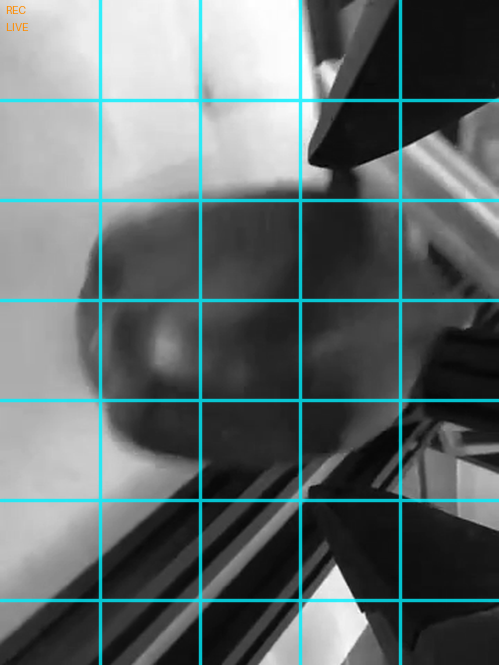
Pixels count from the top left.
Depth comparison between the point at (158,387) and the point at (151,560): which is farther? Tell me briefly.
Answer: It's the point at (151,560).
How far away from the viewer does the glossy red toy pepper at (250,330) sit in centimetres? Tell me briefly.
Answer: That's 8.3 cm.
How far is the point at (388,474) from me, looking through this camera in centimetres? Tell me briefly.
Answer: 19.0 cm from the camera.
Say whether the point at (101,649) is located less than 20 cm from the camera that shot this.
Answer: yes
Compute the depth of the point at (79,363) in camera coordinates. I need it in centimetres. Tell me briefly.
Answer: Estimated at 11.9 cm.
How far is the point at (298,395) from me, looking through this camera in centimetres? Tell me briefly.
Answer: It's roughly 8.9 cm from the lens.
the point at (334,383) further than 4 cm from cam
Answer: yes
